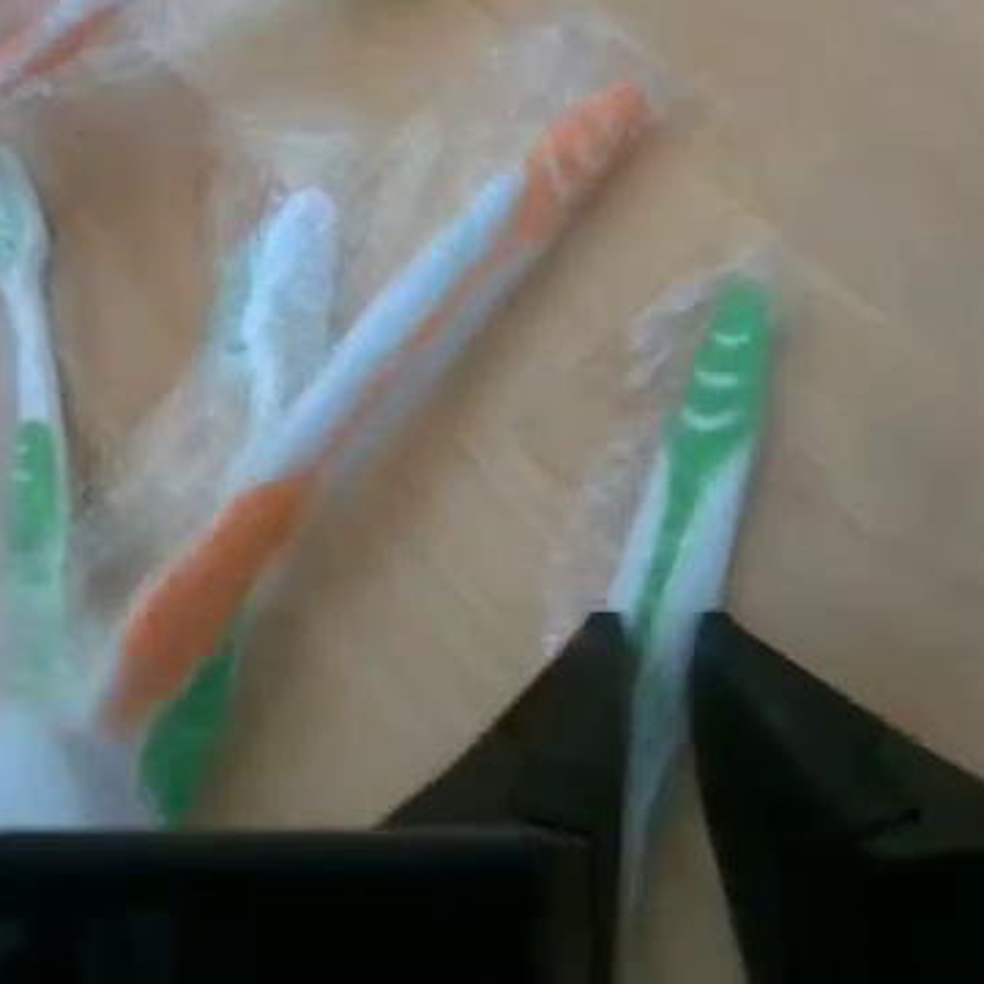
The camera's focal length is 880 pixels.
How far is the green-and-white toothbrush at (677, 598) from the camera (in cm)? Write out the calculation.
Actual size: about 1.3 cm
Endpoints: (612, 582), (718, 608)
Apparent size = sqrt((718 - 612)^2 + (608 - 582)^2) = 109 px
Depth = focal length * actual size / apparent size = 880 * 1.3 / 109 = 10.5 cm
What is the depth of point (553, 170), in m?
0.12
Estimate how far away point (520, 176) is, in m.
0.12
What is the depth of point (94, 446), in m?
0.14
